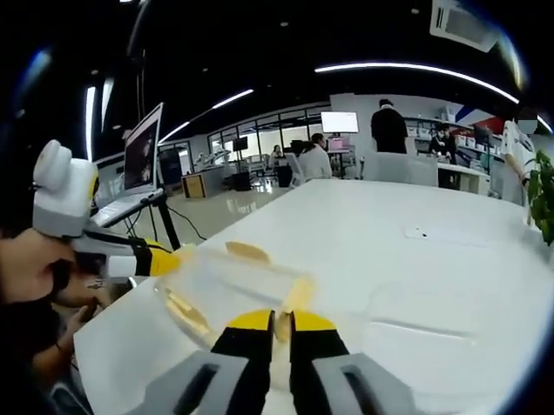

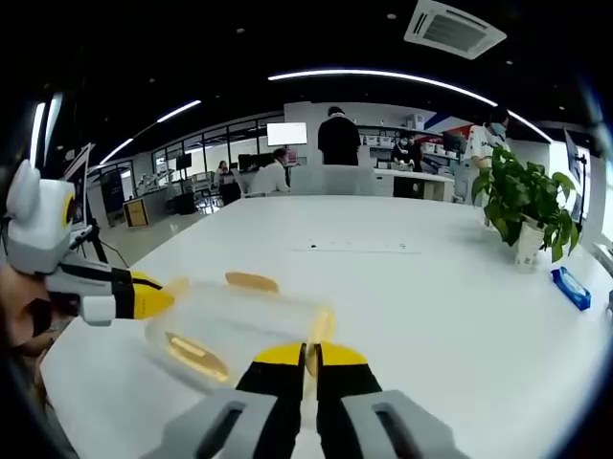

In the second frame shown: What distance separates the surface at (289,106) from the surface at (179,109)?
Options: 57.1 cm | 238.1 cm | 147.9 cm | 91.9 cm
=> 238.1 cm
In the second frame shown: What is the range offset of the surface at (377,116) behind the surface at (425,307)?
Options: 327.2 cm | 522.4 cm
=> 327.2 cm
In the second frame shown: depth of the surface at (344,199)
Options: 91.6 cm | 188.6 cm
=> 91.6 cm
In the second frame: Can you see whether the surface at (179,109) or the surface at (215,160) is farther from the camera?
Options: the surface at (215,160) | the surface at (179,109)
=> the surface at (215,160)
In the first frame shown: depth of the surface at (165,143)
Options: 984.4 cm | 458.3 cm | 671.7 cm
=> 458.3 cm
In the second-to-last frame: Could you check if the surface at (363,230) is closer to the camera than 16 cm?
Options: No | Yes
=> No
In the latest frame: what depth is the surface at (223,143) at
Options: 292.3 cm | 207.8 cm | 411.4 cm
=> 411.4 cm
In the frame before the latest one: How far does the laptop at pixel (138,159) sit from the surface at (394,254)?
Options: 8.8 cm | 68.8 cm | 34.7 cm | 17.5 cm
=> 68.8 cm
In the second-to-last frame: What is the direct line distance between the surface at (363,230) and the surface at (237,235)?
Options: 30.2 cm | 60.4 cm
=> 30.2 cm
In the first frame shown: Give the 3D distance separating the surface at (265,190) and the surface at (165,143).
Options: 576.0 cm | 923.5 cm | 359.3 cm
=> 359.3 cm
